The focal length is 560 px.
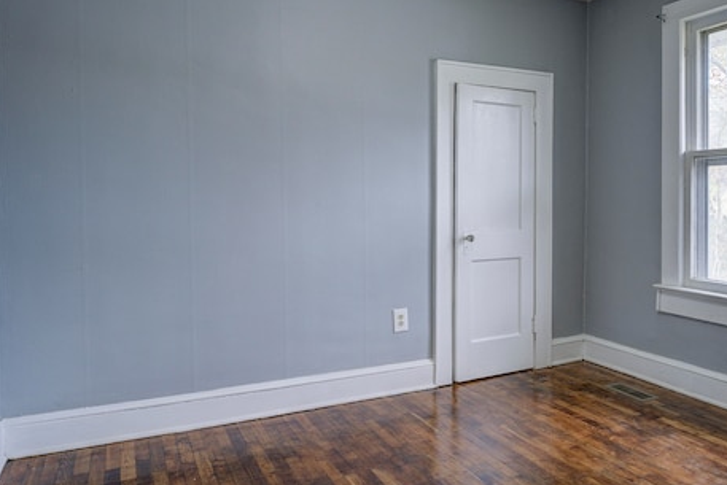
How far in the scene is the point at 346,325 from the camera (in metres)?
3.32

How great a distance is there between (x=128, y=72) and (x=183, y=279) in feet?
3.46

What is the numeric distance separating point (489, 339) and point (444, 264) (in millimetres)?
620

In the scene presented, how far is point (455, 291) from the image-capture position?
356 cm

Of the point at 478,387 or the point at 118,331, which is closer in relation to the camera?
the point at 118,331

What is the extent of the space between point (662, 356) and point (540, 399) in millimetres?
892

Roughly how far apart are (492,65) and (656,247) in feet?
5.18

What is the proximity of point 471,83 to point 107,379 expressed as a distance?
8.70ft

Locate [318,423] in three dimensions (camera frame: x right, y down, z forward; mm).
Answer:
(-228, 954, 3035)

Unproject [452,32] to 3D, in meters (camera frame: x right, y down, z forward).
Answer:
(0.57, -1.34, 3.51)

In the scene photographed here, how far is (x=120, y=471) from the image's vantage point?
2.55 m

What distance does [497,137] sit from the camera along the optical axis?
3.65m

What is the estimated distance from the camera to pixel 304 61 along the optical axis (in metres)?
3.15

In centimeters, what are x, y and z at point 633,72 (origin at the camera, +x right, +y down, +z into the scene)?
(180, -113, 358)

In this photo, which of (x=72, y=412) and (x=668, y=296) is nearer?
(x=72, y=412)

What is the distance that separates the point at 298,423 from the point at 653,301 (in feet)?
7.64

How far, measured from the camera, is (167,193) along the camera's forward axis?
291cm

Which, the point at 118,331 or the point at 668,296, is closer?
the point at 118,331

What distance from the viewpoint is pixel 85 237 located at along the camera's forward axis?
109 inches

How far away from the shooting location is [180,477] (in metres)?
2.48

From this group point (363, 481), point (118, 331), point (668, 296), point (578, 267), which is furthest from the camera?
point (578, 267)

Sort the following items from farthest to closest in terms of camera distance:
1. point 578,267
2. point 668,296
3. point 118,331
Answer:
point 578,267 → point 668,296 → point 118,331

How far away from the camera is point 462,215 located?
3.56m
